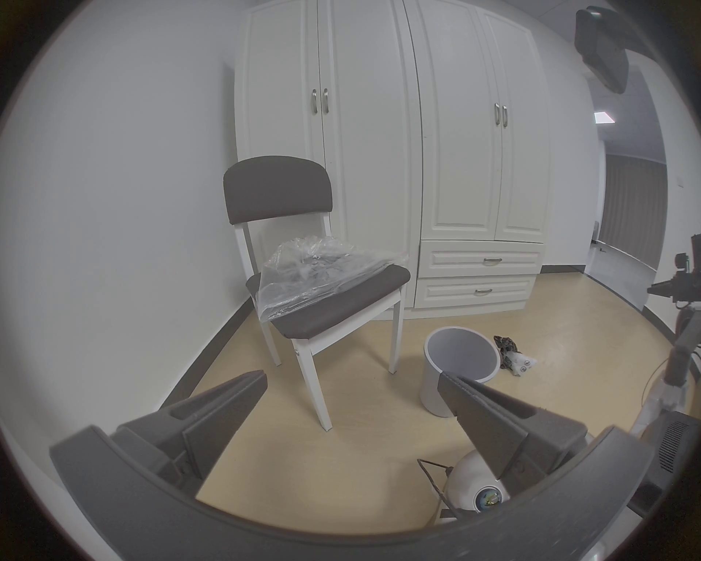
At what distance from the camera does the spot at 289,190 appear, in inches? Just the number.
22.9
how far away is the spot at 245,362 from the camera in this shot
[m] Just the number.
0.771
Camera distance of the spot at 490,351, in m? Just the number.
0.476
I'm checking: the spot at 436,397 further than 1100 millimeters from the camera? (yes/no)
No
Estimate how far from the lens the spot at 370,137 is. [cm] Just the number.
63.6
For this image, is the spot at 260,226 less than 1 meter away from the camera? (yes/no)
Yes
